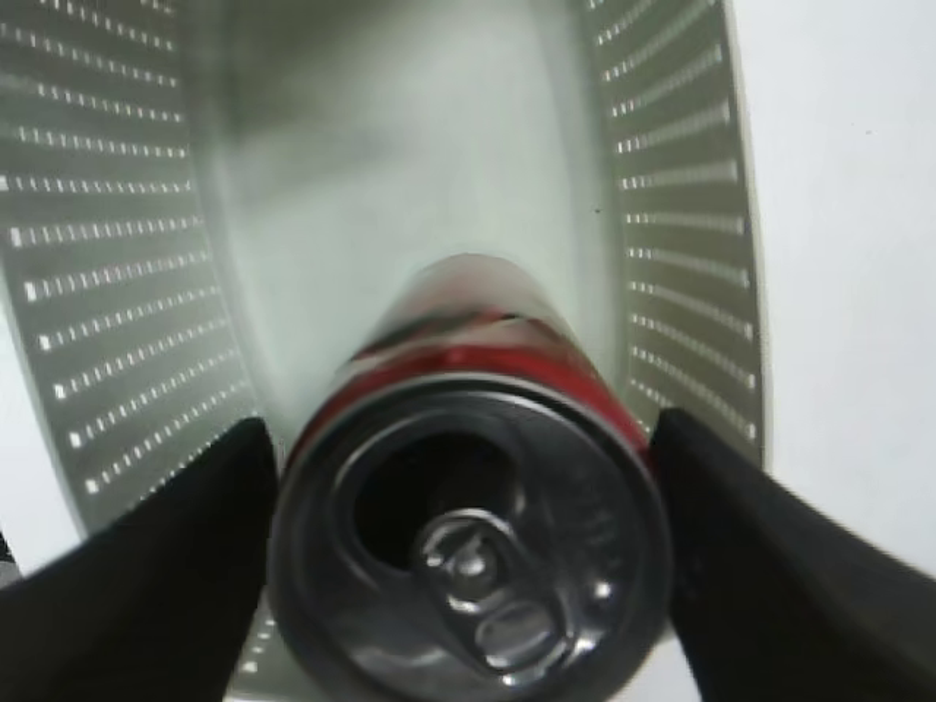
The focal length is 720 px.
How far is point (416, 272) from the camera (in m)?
0.296
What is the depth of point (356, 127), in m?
0.288
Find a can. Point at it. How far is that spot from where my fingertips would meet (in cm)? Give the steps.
Where the fingertips would meet: at (464, 474), depth ≈ 12.1 cm
Can: at (470, 544), depth ≈ 9.3 cm
Forward = object depth - fingertip depth = 9.3 - 12.1 = -2.8 cm
Right of the fingertips ≈ 0.1 cm
Down from the fingertips ≈ 0.3 cm
Distance = √(forward² + right² + down²) = √((-2.8)² + 0.1² + 0.3²) = 2.8 cm
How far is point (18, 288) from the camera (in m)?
0.208
